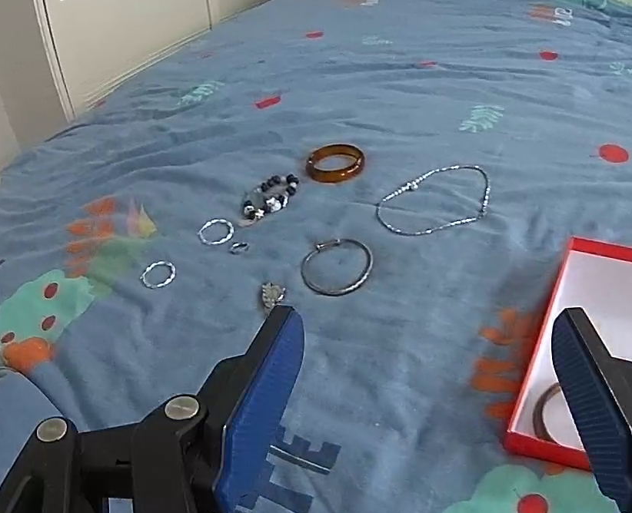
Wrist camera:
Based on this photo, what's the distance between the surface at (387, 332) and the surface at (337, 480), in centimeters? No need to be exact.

14 centimeters

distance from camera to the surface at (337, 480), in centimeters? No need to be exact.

32 centimeters

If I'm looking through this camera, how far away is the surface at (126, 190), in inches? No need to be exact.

25 inches

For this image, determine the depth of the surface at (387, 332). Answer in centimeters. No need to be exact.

40 centimeters

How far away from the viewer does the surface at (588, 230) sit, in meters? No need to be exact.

0.44 meters

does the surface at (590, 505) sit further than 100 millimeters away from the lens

Yes

